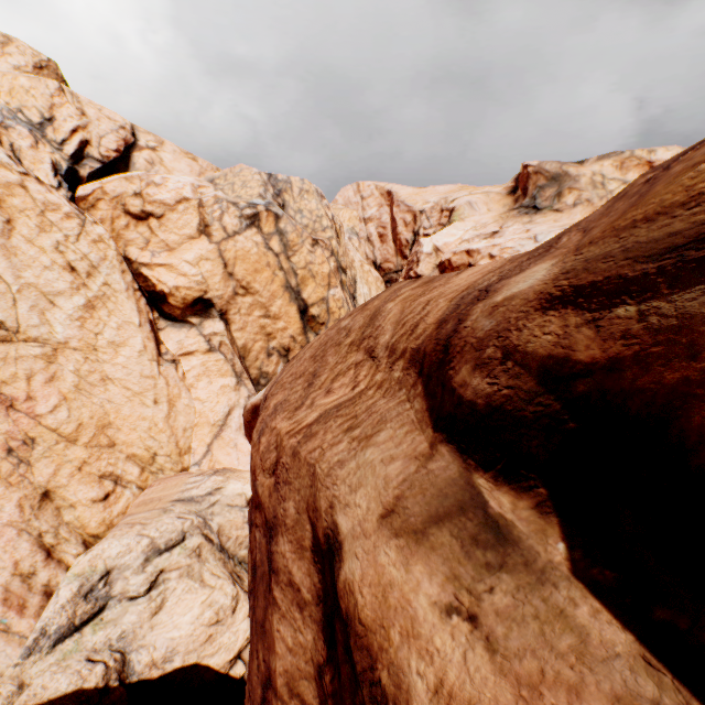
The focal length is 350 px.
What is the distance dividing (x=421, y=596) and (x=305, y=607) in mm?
2184

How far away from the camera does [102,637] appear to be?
11.0 m

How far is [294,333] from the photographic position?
93.2 feet

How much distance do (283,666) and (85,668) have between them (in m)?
10.5

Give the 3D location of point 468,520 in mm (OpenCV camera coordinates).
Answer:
(938, 1355, 2844)

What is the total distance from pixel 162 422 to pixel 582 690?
20.4m

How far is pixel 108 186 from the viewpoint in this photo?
21375 mm

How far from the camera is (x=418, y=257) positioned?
108 ft

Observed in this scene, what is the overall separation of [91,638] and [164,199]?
75.8ft

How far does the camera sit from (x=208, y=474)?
645 inches

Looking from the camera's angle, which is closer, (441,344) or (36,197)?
(441,344)

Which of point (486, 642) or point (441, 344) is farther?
point (441, 344)

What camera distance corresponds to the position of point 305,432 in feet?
15.5

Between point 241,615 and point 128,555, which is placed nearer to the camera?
point 128,555

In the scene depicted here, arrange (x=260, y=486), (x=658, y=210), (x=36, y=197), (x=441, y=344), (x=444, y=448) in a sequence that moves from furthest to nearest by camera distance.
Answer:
(x=36, y=197)
(x=260, y=486)
(x=441, y=344)
(x=444, y=448)
(x=658, y=210)

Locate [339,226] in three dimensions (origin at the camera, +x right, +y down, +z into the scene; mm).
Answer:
(-1270, -12646, 35344)

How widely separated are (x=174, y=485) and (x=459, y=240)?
96.7 feet

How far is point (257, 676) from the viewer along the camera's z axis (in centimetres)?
485

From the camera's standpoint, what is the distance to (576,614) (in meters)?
2.12

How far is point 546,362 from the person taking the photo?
2.59 metres

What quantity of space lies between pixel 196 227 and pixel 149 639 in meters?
22.3

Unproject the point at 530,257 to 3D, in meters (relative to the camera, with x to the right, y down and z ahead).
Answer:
(2.28, -1.22, 4.51)

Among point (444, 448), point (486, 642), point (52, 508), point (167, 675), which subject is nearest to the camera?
point (486, 642)
